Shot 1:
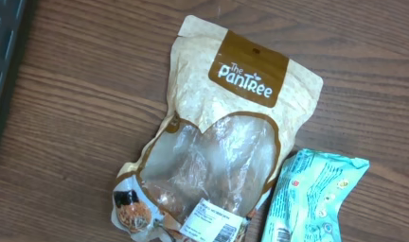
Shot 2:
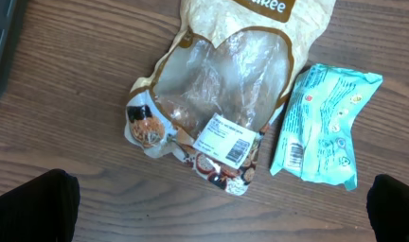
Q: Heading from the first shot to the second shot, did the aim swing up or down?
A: down
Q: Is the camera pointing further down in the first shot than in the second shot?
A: no
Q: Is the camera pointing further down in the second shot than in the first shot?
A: yes
